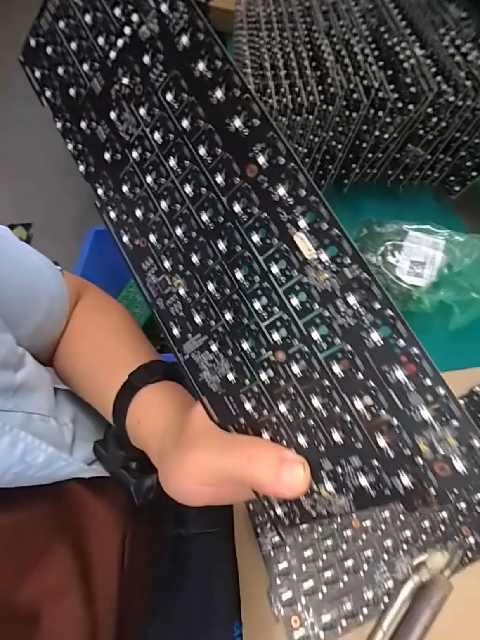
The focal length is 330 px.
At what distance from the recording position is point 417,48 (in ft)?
1.26

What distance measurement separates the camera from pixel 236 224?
0.561ft

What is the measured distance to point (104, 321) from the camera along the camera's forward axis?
0.39 metres

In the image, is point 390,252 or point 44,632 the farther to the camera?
point 390,252

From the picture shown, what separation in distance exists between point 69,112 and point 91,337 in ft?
0.71

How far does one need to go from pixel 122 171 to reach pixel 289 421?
0.586ft

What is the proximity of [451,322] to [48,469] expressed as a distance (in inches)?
14.85

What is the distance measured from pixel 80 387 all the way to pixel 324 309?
290mm

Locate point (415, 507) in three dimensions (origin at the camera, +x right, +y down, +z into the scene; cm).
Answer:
(8.0, 8.4, 14.5)

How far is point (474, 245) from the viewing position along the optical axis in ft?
1.17

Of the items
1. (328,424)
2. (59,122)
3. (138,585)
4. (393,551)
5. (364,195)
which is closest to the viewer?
(328,424)

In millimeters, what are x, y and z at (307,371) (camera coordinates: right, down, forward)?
(35, 26, 163)

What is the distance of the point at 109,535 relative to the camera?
1.004 feet

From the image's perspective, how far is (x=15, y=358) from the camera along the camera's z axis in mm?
263

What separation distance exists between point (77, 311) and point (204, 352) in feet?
0.79

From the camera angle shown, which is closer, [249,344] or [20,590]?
[249,344]

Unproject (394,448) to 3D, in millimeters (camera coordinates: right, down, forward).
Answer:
(71, 58, 146)

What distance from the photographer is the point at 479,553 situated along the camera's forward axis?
26.8 centimetres

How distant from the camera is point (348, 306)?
147 mm

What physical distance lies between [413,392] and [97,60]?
0.858 feet

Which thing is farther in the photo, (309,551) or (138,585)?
(138,585)

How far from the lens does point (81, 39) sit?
8.44 inches

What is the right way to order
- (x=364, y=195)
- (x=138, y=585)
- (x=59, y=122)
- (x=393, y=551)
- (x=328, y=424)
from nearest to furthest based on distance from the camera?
(x=328, y=424) < (x=59, y=122) < (x=393, y=551) < (x=138, y=585) < (x=364, y=195)
